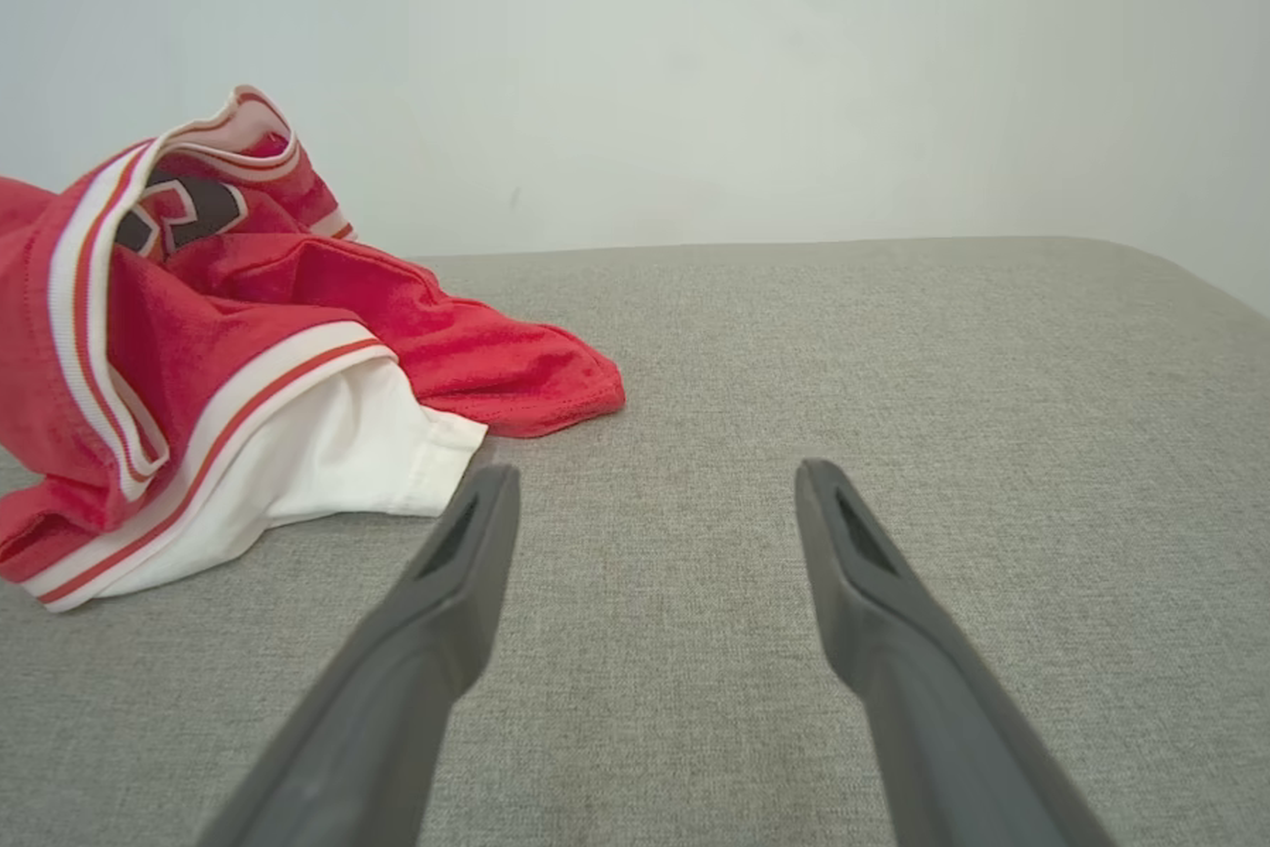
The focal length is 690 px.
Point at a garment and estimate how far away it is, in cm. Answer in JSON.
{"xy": [193, 352], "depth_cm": 22.1}
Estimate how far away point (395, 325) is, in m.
0.278
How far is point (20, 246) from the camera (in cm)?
19.6
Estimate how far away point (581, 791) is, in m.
0.176
